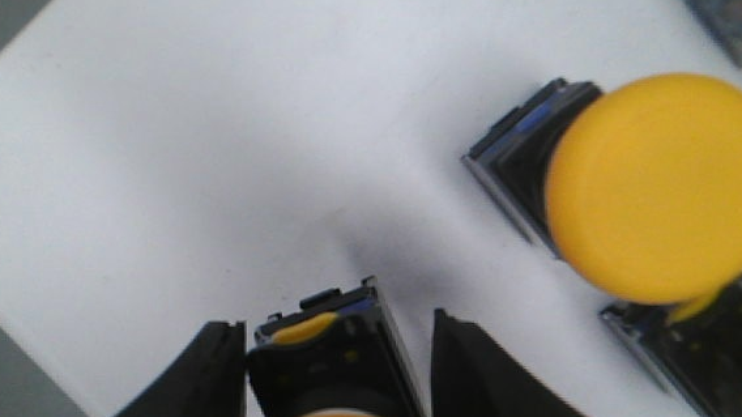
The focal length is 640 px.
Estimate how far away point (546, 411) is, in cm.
8.8
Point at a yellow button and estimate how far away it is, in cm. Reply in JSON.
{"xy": [651, 182], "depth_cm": 10.1}
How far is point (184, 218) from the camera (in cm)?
17.9
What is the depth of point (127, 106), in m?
0.175
